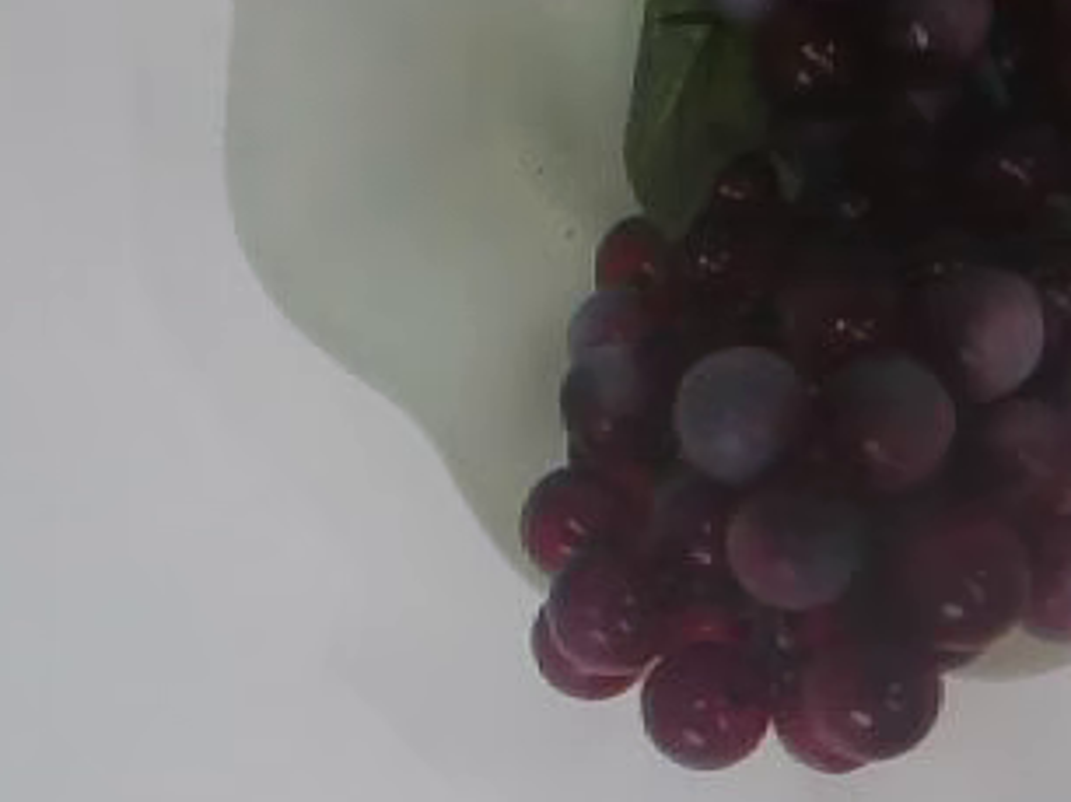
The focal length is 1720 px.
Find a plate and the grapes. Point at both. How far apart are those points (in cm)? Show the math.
Plate: at (369, 103), depth ≈ 28.7 cm
Grapes: at (876, 379), depth ≈ 22.5 cm
Gap across the image ≈ 9.4 cm
Depth gap = 28.7 - 22.5 = 6.2 cm
Straight-line distance = sqrt(gap across the image^2 + depth gap^2) = sqrt(9.4^2 + 6.2^2) = 11.3 cm
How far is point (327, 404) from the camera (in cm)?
33.1
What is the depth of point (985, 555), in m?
0.220
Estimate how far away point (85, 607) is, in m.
0.336
